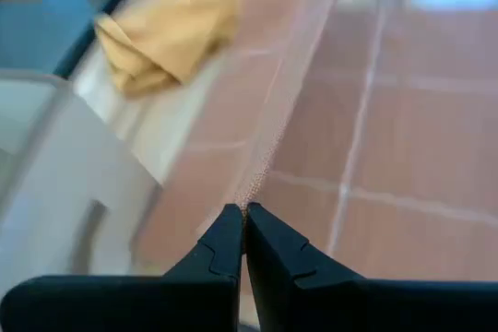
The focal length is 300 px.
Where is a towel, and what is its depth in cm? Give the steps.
Pixel: (160, 37)
Edge pixels: (107, 58), (237, 24)
Apparent span = sqrt((237 - 107)^2 + (58 - 24)^2) = 134 px
Physical span ≈ 22.8 cm
Distance = focal length * physical span / apparent span = 300 * 22.8 / 134 = 51.0 cm
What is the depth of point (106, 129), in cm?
29.0
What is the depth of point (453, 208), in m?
0.32
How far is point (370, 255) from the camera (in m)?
0.31
